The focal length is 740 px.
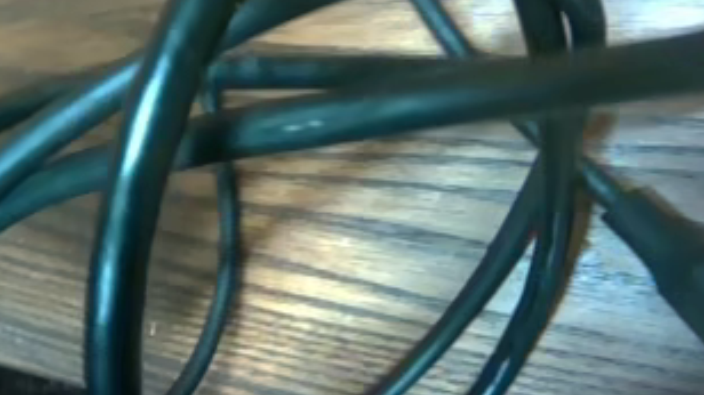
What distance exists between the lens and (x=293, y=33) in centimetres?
14.1

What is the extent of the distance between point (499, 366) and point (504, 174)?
0.101 feet

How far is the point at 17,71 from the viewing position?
6.70 inches

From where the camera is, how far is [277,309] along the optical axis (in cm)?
14.3

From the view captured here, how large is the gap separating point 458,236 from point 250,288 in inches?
1.66

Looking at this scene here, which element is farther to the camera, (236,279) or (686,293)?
(236,279)

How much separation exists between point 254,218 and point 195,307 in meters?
0.02

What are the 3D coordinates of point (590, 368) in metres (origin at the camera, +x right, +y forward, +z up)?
(0.035, 0.122, -0.026)

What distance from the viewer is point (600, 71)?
79 mm

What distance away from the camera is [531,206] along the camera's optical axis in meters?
0.12

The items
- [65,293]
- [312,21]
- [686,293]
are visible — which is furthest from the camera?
[65,293]

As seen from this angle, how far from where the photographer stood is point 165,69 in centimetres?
6.2

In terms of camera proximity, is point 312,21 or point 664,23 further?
point 312,21

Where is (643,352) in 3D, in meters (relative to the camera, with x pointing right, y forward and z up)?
(0.042, 0.119, -0.023)

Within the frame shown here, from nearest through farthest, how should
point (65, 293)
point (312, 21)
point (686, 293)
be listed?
point (686, 293) → point (312, 21) → point (65, 293)

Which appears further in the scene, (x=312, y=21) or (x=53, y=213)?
(x=53, y=213)

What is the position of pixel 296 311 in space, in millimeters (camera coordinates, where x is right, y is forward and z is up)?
(-11, 142, -22)

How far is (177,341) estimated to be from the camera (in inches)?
6.01

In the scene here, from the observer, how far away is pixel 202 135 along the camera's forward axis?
2.97 inches

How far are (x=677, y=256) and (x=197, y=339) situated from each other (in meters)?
0.09

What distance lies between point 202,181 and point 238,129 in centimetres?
7.7

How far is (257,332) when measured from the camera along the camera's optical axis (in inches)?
5.71

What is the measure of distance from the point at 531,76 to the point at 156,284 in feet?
0.34
